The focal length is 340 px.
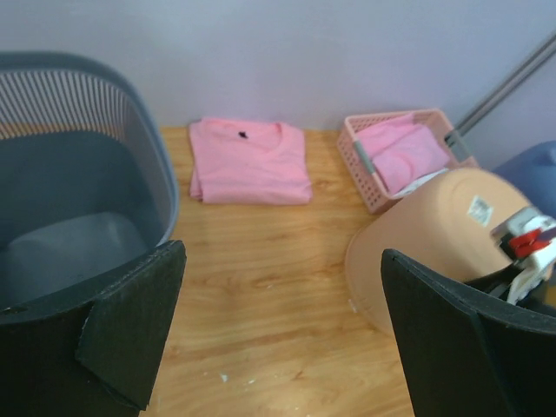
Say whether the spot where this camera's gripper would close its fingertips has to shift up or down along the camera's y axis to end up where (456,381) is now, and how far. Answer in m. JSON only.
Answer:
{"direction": "down", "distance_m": 0.024}

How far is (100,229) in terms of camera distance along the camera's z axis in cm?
54.4

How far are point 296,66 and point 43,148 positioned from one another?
0.43m

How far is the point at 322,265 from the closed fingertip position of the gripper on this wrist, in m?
0.50

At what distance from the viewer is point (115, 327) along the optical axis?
9.0cm

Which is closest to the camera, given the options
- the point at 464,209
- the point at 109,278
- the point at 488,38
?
the point at 109,278

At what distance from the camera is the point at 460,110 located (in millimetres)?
860

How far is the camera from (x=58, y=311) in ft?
0.24

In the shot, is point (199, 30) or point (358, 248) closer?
point (199, 30)

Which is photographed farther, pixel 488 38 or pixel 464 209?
pixel 488 38

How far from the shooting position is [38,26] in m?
0.47

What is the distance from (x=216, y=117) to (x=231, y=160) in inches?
4.06

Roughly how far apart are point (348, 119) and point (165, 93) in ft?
1.22

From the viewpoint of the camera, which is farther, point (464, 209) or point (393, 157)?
point (393, 157)

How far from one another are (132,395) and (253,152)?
60.9 centimetres

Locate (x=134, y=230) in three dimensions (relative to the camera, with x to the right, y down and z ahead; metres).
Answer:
(-0.247, 0.032, 0.559)

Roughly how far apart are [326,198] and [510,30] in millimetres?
489

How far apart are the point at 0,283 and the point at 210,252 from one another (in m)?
0.30

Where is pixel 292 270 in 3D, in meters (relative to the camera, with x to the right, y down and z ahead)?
(0.016, 0.107, 0.614)

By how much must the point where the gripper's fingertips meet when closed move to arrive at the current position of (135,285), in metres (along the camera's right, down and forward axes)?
(-0.044, 0.004, -0.048)

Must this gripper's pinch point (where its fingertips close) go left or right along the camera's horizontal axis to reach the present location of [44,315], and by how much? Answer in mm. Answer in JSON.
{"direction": "left", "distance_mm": 47}

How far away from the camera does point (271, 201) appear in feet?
2.14

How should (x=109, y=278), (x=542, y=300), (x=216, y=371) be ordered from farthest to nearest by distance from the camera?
(x=216, y=371) > (x=542, y=300) > (x=109, y=278)

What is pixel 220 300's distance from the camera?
553 millimetres

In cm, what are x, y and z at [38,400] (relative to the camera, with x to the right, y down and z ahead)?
(-4.9, 3.8, 6.7)

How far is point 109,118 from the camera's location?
0.38 meters

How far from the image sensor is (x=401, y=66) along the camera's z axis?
0.68 meters
